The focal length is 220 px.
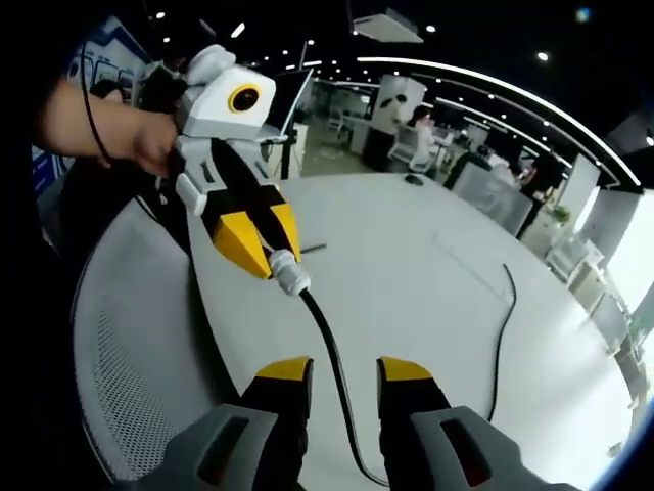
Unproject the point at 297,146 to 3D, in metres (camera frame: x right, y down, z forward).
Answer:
(-0.377, -1.042, 1.894)

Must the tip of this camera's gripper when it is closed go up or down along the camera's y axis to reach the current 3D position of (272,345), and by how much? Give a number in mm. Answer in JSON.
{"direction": "down", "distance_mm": 64}

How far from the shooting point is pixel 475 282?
468mm

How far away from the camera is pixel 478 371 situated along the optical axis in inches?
10.89

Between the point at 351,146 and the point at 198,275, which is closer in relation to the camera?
the point at 198,275

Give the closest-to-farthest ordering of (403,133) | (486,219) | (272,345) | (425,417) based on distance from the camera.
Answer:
(425,417), (272,345), (486,219), (403,133)

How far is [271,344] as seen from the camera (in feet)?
0.891

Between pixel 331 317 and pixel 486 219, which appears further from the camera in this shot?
pixel 486 219

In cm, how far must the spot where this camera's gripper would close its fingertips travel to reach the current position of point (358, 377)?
17.0

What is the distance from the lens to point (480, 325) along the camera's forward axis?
36.0 centimetres

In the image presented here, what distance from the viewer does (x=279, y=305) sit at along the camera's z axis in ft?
1.066

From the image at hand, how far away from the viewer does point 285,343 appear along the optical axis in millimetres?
278

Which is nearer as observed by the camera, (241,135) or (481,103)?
(241,135)

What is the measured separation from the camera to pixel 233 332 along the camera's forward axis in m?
0.269

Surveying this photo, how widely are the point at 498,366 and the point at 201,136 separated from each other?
541mm

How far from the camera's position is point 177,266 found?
30.6 centimetres

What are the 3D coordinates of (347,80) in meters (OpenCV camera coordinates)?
(0.293, -4.555, 4.315)

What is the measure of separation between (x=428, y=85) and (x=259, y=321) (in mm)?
6036

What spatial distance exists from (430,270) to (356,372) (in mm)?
308

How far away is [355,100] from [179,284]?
5.525 meters

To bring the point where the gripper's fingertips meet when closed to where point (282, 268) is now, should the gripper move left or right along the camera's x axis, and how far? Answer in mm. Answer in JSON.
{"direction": "left", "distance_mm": 38}

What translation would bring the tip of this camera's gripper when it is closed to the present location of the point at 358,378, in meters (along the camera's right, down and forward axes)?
(0.025, 0.106, 0.130)

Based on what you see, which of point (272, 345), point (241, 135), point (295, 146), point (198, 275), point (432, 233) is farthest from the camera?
point (295, 146)

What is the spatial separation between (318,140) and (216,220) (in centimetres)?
476.1

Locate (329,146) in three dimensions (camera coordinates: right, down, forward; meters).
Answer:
(-0.146, -2.185, 4.021)

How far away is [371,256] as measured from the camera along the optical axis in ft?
1.519

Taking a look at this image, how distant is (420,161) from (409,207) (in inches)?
95.58
